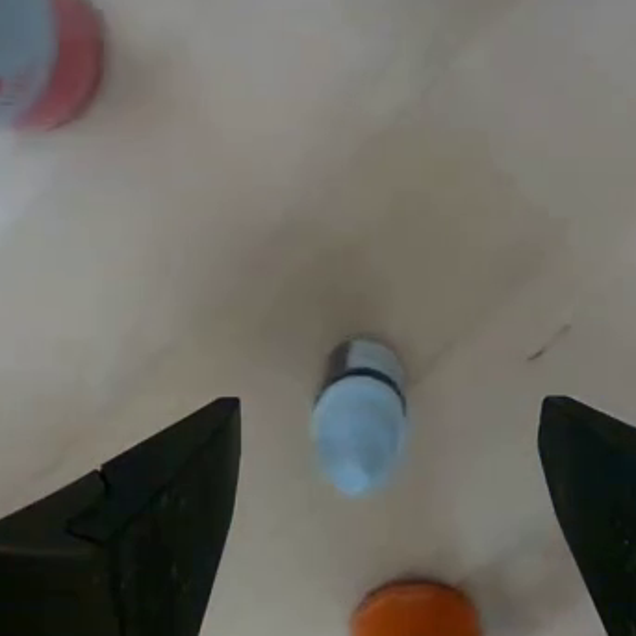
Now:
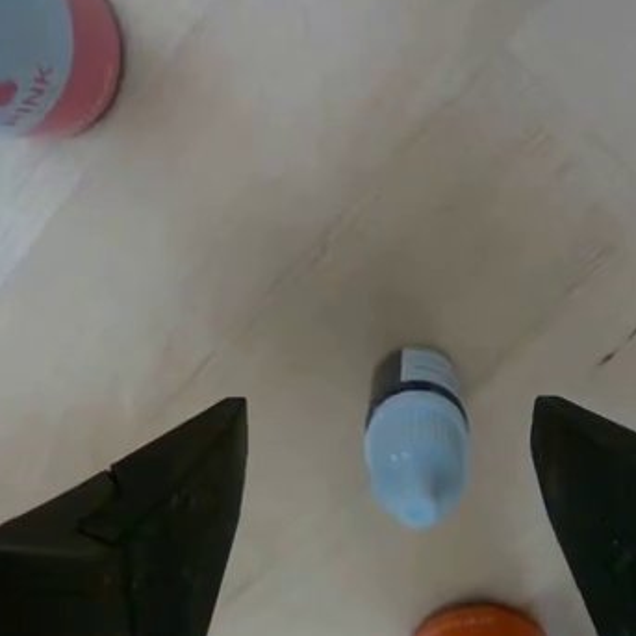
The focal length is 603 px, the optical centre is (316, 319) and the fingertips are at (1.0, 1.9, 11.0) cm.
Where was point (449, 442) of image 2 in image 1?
[389, 425]
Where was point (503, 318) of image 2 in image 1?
[444, 313]
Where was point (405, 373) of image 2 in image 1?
[351, 361]
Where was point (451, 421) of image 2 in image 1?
[391, 406]
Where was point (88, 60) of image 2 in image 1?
[69, 60]
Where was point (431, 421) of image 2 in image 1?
[373, 405]
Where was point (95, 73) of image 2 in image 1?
[75, 72]
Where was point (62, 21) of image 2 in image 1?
[44, 25]
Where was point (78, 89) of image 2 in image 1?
[59, 86]
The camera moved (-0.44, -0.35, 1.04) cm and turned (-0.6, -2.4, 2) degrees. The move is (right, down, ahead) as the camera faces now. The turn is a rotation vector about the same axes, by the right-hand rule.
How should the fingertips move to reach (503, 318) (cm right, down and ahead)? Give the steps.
In image 1: (444, 313)
Lens distortion: small
Without the rotation = (444, 313) rotated by (0.6, 2.4, -2) degrees = (470, 302)
Shift in x = 470 - 503 = -33 px
Pixels from centre = 470 - 316 = 154 px
Depth = (focal length * move right - pixels from centre * move ahead) / shift = (603 * (-0.44) - 154 * 1.04) / (-33) = (-265.32 - 160.16) / (-33) = -425.48 / (-33) = 12.9 cm
Right of the camera = (x - centre x) * depth / focal length = (503 - 316) * 12.9 / 603 = 4.0 cm
Down from the camera = (y - centre y) * depth / focal length = (318 - 319) * 12.9 / 603 = 0.0 cm
From the fingertips = (right, down, depth) - fingertips = (4.0, 0.0, 12.9) - (1.0, 1.9, 11.0) = (3.0, -1.9, 1.9) cm
Is that point where the fingertips would close? no
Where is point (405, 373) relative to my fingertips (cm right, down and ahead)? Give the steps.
In image 1: (351, 361)
Lens distortion: small
Without the rotation = (351, 361) rotated by (0.6, 2.4, -2) degrees = (378, 353)
Shift in x = 378 - 405 = -27 px
Pixels from centre = 378 - 316 = 62 px
Depth = (focal length * move right - pixels from centre * move ahead) / shift = (603 * (-0.44) - 62 * 1.04) / (-27) = (-265.32 - 64.48) / (-27) = -329.8 / (-27) = 12.2 cm
Right of the camera = (x - centre x) * depth / focal length = (405 - 316) * 12.2 / 603 = 1.8 cm
Down from the camera = (y - centre y) * depth / focal length = (373 - 319) * 12.2 / 603 = 1.1 cm
From the fingertips = (right, down, depth) - fingertips = (1.8, 1.1, 12.2) - (1.0, 1.9, 11.0) = (0.8, -0.8, 1.2) cm
Is that point where the fingertips would close? maybe
